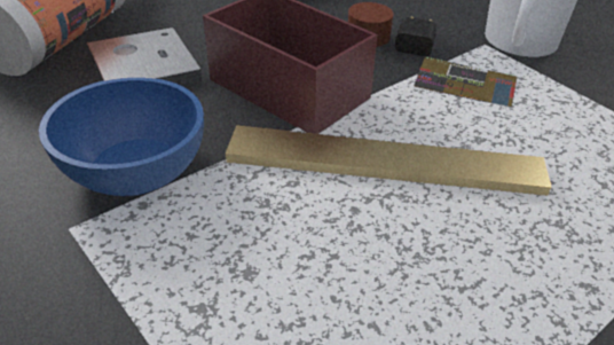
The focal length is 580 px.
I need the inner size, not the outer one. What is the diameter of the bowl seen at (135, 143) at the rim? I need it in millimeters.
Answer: 93
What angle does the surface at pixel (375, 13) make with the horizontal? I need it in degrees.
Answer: 0
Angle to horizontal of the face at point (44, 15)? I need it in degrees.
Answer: 68
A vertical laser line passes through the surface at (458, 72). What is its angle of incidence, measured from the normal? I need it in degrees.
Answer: 0
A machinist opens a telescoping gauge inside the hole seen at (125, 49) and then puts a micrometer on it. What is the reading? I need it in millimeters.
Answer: 20
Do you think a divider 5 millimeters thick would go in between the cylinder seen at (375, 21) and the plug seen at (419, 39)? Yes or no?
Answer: yes
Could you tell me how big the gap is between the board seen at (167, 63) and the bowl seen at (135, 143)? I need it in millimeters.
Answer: 44
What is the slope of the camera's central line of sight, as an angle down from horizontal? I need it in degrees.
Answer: 41
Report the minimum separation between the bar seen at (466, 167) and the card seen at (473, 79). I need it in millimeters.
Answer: 75
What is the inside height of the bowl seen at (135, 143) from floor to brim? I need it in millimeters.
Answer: 39
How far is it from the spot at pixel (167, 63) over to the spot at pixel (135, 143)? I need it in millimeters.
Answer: 98
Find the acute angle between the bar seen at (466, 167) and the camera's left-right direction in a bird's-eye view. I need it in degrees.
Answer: 8
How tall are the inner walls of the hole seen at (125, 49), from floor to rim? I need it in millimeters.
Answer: 3
